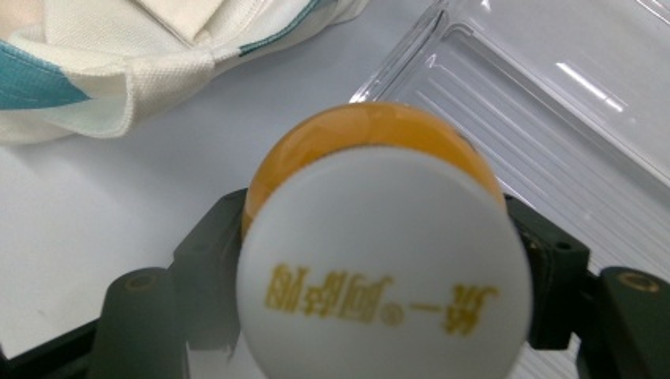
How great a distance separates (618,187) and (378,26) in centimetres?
16.9

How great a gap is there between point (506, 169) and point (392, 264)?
0.171 metres

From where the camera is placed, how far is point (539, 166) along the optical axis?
20.0 centimetres

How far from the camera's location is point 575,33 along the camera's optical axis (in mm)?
198

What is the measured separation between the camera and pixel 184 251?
0.074 meters

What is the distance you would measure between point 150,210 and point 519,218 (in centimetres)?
20.5

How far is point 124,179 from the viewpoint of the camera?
21.4cm

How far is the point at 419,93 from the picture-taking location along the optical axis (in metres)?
0.204

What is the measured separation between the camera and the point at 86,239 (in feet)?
0.706

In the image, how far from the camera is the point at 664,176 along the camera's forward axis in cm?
19.5

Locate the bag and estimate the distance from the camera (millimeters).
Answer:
[119,70], 93 millimeters

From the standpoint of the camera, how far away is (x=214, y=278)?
71 millimetres

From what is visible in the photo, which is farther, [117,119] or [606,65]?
[606,65]

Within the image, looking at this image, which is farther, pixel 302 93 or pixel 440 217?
pixel 302 93

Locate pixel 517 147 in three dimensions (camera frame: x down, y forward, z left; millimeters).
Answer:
(-25, 201, -108)

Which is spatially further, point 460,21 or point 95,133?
point 460,21

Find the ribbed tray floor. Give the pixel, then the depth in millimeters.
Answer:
(538, 135), 200 millimeters

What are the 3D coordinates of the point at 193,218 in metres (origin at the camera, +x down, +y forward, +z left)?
(0.018, 0.211, 0.086)

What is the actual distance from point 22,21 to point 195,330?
181 mm
